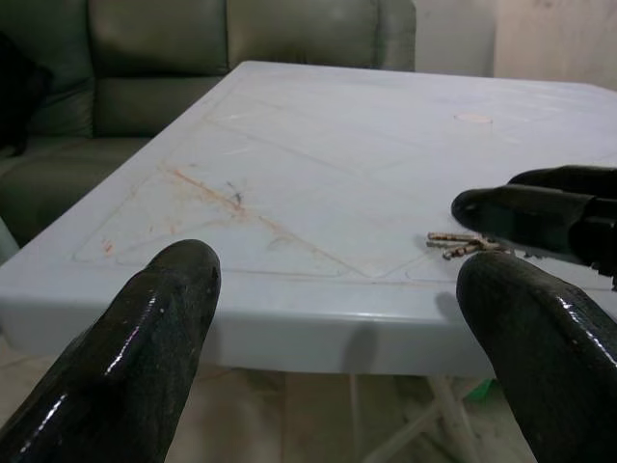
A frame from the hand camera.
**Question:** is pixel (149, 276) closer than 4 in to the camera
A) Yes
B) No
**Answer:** A

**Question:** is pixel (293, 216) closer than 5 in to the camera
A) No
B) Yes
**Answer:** A

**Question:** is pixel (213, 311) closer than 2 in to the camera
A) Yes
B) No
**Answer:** B

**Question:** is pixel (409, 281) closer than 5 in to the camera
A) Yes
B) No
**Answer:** B

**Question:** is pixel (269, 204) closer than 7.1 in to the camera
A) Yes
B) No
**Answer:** B

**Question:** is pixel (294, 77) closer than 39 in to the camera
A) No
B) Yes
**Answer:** B

